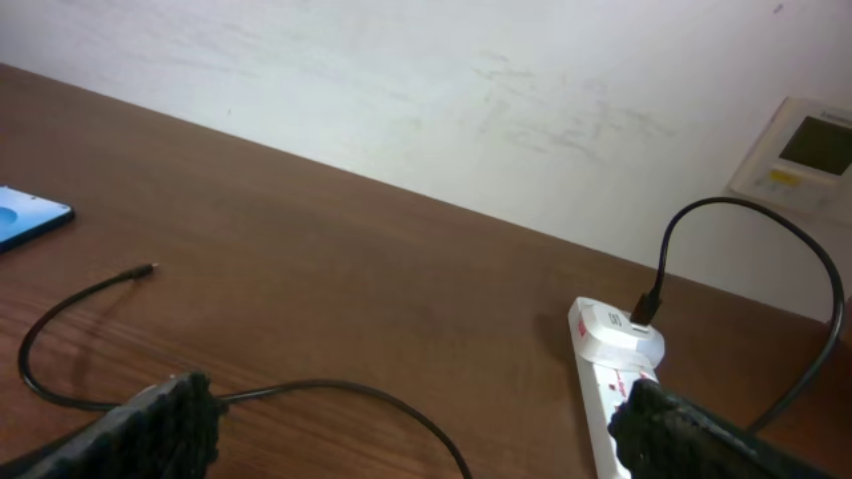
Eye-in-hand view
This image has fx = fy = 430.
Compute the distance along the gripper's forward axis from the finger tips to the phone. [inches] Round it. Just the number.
10
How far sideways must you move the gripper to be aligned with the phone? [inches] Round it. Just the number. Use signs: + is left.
+13
